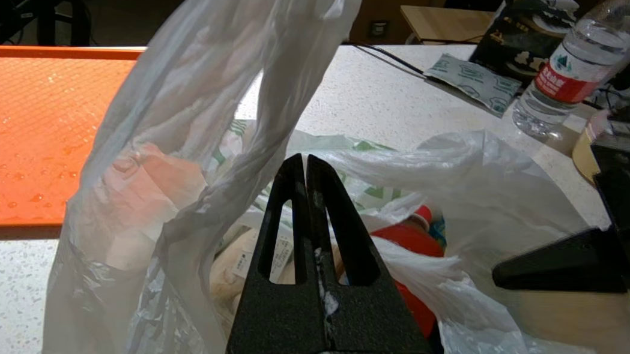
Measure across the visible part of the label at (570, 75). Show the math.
Physical size: about 6.6 cm
Opposite edges: (549, 60), (593, 91)
Size in pixels = sqrt((593 - 549)^2 + (91 - 60)^2) = 54 px
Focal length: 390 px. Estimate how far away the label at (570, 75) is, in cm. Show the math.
Depth = focal length * physical size / size in pixels = 390 * 6.6 / 54 = 47.7 cm
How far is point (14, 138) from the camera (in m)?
0.456
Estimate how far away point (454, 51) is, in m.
0.683
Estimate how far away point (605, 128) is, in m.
0.502
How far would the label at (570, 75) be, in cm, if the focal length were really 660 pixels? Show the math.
Depth = focal length * physical size / size in pixels = 660 * 6.6 / 54 = 80.7 cm
